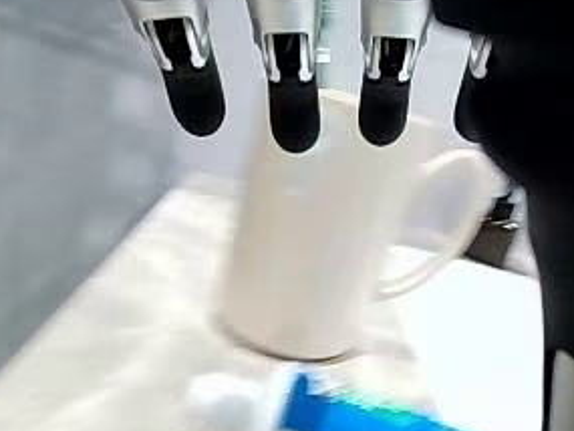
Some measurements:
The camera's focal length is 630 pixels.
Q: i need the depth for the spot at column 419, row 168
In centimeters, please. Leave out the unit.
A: 27
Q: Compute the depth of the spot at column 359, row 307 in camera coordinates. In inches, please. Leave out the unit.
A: 11
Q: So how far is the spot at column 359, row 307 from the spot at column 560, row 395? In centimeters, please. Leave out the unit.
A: 22
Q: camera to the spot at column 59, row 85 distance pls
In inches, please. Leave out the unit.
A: 24
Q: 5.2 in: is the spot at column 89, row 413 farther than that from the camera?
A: Yes.
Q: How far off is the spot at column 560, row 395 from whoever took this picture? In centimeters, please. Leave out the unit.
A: 7
